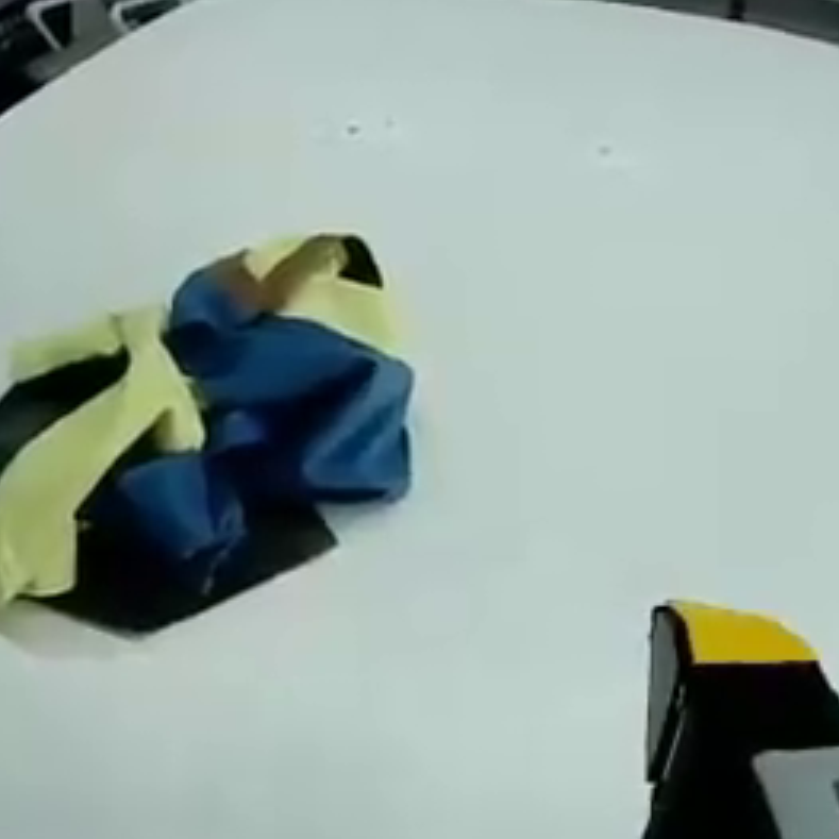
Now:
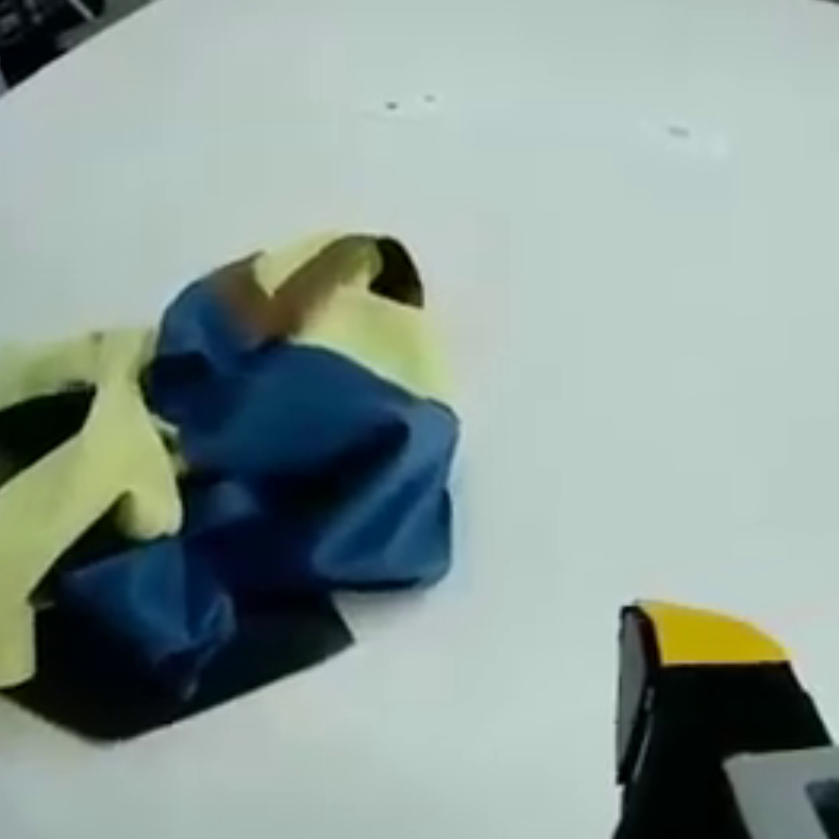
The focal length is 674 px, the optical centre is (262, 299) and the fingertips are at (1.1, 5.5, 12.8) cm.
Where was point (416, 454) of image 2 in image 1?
[378, 394]
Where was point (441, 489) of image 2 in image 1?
[401, 423]
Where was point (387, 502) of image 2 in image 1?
[358, 430]
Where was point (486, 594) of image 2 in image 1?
[450, 508]
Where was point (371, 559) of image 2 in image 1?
[348, 470]
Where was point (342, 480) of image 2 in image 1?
[322, 411]
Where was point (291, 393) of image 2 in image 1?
[281, 350]
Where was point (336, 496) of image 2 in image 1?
[318, 424]
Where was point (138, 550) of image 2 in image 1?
[172, 460]
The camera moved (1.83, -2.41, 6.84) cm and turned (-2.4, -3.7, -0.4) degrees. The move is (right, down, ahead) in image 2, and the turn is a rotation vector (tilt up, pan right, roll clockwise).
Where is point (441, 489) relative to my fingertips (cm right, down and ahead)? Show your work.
Match in image 1: (401, 423)
Lens distortion: too large to triangulate
Depth by eye ≈ 22.5 cm
Right of the camera ≈ 6.3 cm
Down from the camera ≈ 6.7 cm
Offset = (right, down, depth) - fingertips = (6.3, 6.7, 22.5) - (1.1, 5.5, 12.8) = (5.2, 1.2, 9.7) cm
Would closing now pinch that exact spot? no
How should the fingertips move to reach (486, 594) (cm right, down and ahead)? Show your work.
Match in image 1: (450, 508)
Lens distortion: too large to triangulate
Depth by eye ≈ 21.6 cm
Right of the camera ≈ 8.0 cm
Down from the camera ≈ 10.6 cm
Offset = (right, down, depth) - fingertips = (8.0, 10.6, 21.6) - (1.1, 5.5, 12.8) = (6.9, 5.1, 8.8) cm
Would closing now pinch that exact spot? no
